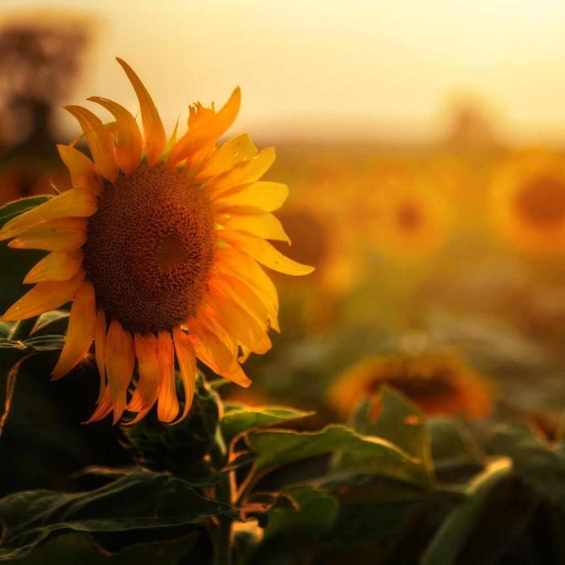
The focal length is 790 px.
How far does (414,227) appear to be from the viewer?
4398 mm

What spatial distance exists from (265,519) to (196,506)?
10cm

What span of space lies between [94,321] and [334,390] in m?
1.53

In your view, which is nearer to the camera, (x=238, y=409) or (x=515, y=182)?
(x=238, y=409)

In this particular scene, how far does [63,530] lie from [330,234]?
289 cm

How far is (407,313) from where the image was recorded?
12.5 feet

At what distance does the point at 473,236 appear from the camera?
5.99 m

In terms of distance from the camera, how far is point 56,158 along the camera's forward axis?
10.7ft

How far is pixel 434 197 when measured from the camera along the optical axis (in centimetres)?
448

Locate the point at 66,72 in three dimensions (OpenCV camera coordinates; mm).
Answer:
(-1692, -1649, 6172)

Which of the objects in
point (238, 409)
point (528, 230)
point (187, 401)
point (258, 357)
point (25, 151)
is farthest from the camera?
point (25, 151)

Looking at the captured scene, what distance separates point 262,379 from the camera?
2508mm

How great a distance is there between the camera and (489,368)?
2518mm

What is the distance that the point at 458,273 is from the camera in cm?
454

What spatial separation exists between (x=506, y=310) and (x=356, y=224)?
1.02 meters

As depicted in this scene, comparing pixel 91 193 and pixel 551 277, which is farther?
pixel 551 277

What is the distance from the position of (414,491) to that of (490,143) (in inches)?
305

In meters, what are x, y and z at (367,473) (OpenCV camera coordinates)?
(0.10, 0.22, 0.90)

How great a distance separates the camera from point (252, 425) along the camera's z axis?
73cm

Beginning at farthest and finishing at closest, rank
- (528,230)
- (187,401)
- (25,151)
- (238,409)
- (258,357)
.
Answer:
(25,151) > (528,230) > (258,357) > (238,409) > (187,401)

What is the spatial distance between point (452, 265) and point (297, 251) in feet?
6.56

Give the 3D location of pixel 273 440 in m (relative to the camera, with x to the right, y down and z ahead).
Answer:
(-0.01, 0.16, 0.78)

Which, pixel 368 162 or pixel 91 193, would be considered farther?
pixel 368 162
